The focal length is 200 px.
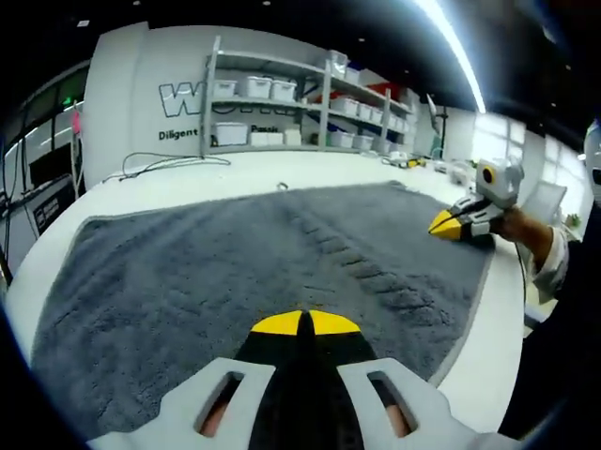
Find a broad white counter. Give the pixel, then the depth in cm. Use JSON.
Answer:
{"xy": [236, 179], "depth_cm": 44.5}

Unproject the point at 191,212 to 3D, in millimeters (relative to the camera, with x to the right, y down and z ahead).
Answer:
(-161, -19, 253)

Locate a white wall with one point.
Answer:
[121, 104]

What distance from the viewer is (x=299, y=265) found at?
0.564 ft

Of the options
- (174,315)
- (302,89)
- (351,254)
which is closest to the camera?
(174,315)

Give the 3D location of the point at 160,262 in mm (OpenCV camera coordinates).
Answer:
(-133, 35, 148)

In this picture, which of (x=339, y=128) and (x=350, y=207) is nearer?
(x=350, y=207)

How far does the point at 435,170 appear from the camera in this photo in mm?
1251

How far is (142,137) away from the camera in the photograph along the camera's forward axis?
5.503ft

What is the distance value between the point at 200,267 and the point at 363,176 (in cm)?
55.6

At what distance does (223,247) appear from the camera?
0.609 feet

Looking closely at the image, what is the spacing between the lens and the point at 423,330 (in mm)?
109

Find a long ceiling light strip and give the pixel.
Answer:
[454, 45]

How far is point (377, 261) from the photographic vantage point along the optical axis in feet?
0.61

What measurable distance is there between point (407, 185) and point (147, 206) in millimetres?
679

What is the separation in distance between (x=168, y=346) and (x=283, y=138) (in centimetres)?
281.2

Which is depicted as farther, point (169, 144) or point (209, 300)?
point (169, 144)

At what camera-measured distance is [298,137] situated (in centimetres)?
266.8

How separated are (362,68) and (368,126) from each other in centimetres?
131.7

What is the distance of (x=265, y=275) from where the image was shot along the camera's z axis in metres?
0.16

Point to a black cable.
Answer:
[161, 163]
